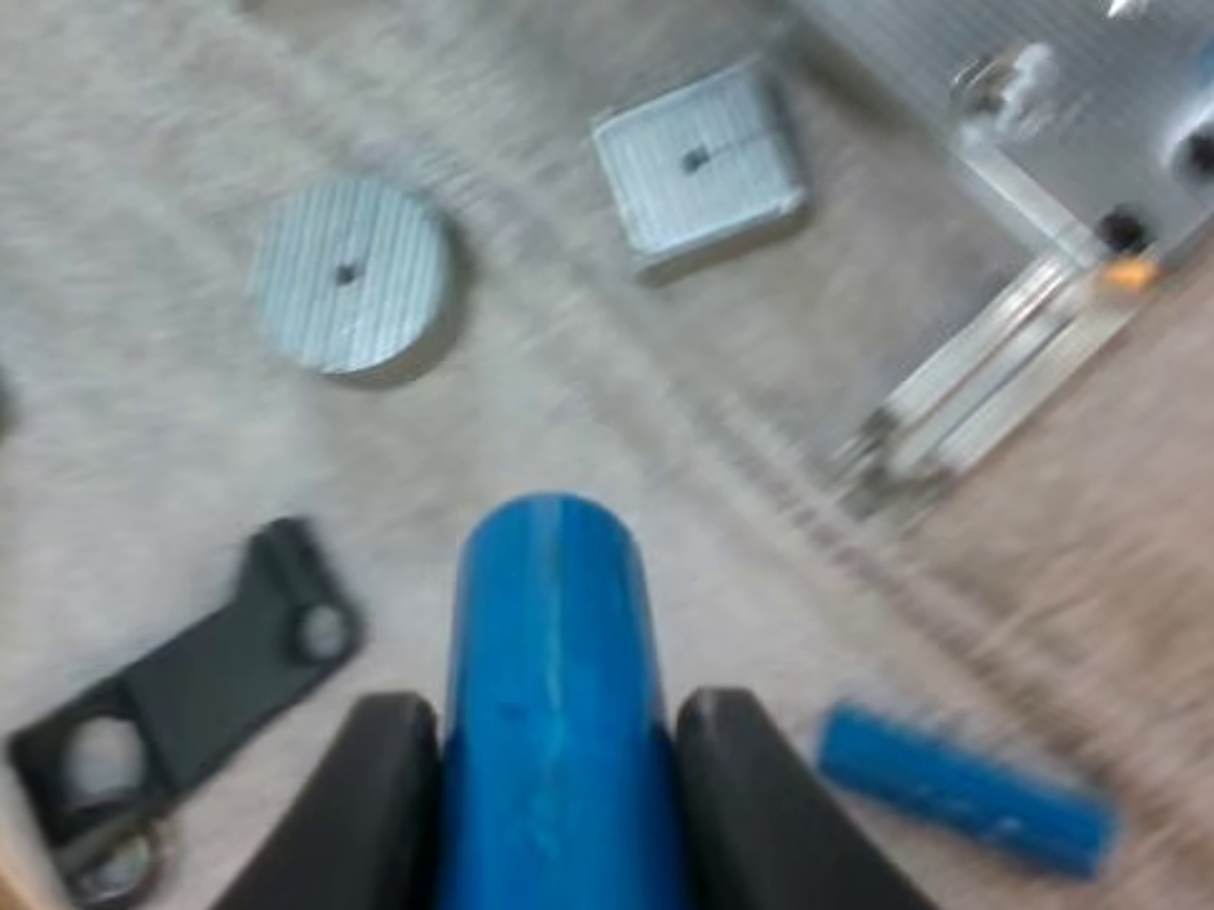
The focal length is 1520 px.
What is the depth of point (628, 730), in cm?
10.1
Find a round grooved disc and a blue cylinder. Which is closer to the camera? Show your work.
Round grooved disc: pixel (352, 264), depth ≈ 37.3 cm
Blue cylinder: pixel (560, 828), depth ≈ 9.1 cm
Depths: 9.1 < 37.3
Answer: blue cylinder
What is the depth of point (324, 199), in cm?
37.8
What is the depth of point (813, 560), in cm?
36.6
